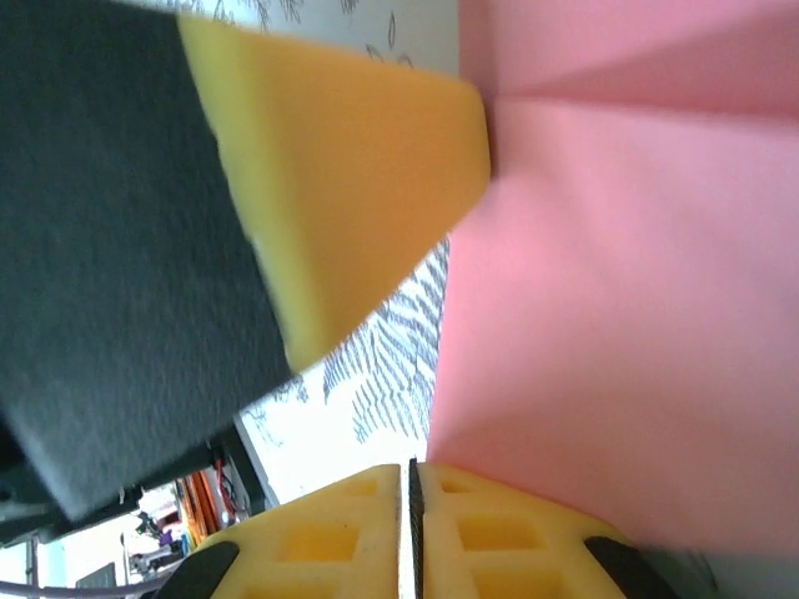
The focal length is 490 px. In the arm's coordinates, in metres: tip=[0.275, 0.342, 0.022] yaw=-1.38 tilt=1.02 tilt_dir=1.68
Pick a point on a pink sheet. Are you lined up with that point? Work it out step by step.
Pink sheet: at (619, 362)
Spot straight below the gripper: (454, 464)
Gap right in the picture ≈ 0.032 m
Gap up in the picture ≈ 0.038 m
Picture right, in the arm's axes = (cos(yaw), sin(yaw)) = (cos(-1.38), sin(-1.38)) = (0.190, -0.982)
Picture up, in the arm's axes = (-sin(yaw), cos(yaw)) = (0.982, 0.190)
Move = gap right × picture right + gap up × picture up = 0.032 × (0.190, -0.982) + 0.038 × (0.982, 0.190) = (0.043, -0.024) m
Target = tip + move = (0.275, 0.342) + (0.043, -0.024) = (0.318, 0.318) m
Length of the move = √(0.043² + (-0.024)²) = 0.049 m
Lined up (within 0.02 m)? 0.049 ≥ 0.02, so no
